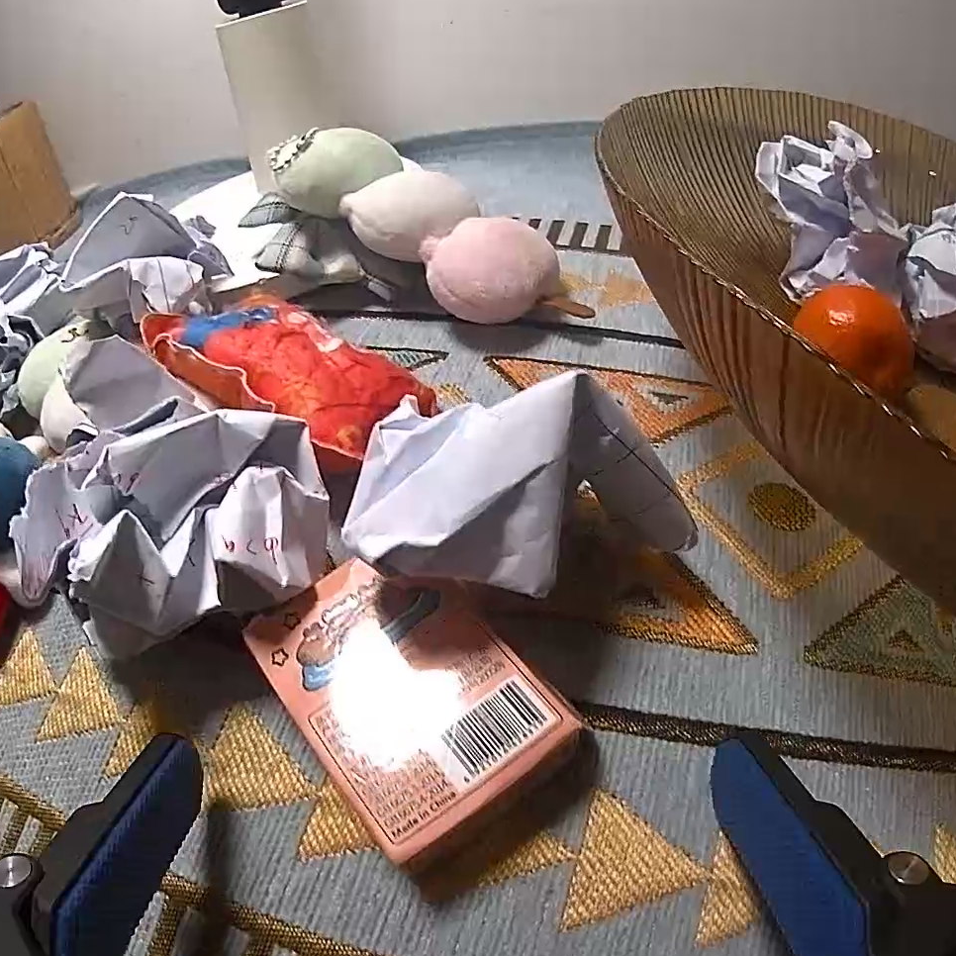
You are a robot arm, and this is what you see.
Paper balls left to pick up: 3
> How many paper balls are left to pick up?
3 paper balls
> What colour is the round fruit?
The round fruit is orange.
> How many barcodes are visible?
One barcode
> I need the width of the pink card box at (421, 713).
39 mm
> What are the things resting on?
A patterned, woven cloth or rug
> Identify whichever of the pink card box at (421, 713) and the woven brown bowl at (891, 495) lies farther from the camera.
The pink card box
